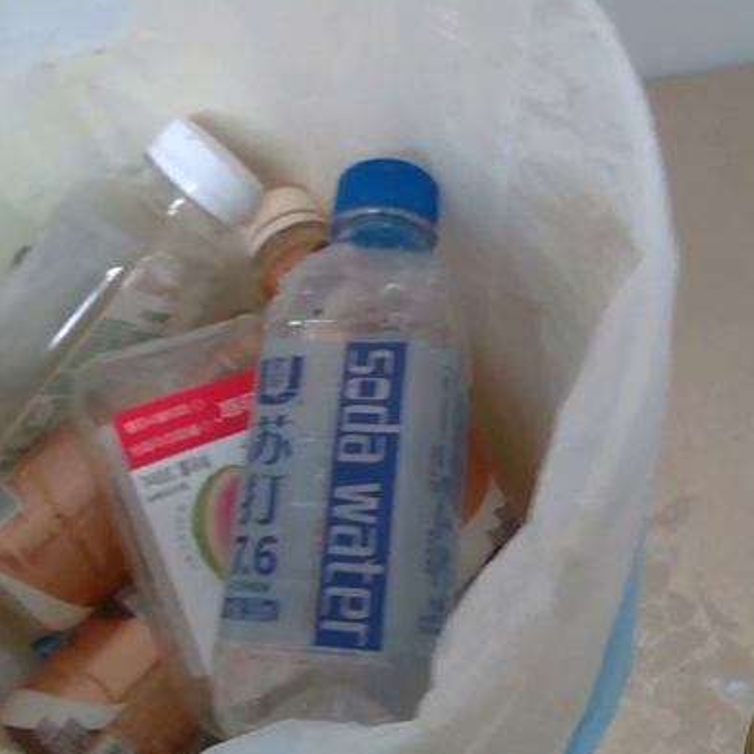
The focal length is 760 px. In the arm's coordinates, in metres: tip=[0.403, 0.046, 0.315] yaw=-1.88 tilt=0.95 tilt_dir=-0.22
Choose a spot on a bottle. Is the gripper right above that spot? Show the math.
Bottle: at (340, 567)
Where the gripper would land: (371, 714)
Gap right in the picture: about -0.015 m
Gap up in the picture: about 0.039 m
Picture right, in the arm's axes = (cos(yaw), sin(yaw)) = (cos(-1.88), sin(-1.88)) = (-0.304, -0.953)
Picture up, in the arm's axes = (-sin(yaw), cos(yaw)) = (0.953, -0.304)
Move = gap right * picture right + gap up * picture up = -0.015 * (-0.304, -0.953) + 0.039 * (0.953, -0.304) = (0.042, 0.002) m
New position = tip + move = (0.403, 0.046) + (0.042, 0.002) = (0.445, 0.048) m
Distance to move = sqrt(0.042^2 + 0.002^2) = 0.042 m
Lined up (within 0.02 m)? 0.042 >= 0.02, so no
